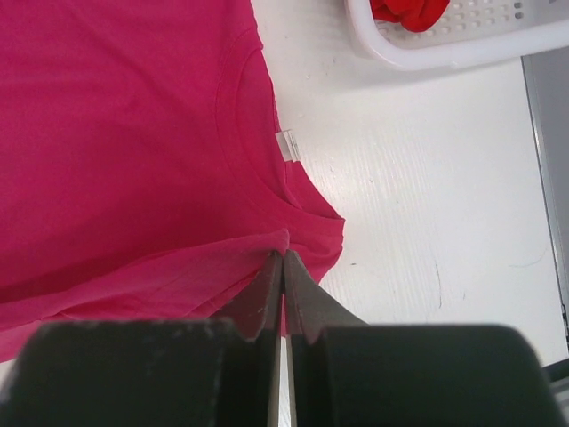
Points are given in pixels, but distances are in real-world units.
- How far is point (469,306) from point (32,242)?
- about 427 millimeters
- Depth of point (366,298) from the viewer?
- about 351 millimeters
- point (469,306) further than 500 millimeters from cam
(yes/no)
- no
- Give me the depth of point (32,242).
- about 293 millimeters
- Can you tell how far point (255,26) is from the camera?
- about 291 millimeters
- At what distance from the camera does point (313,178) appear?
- about 331 millimeters
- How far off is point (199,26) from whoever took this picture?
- about 297 millimeters
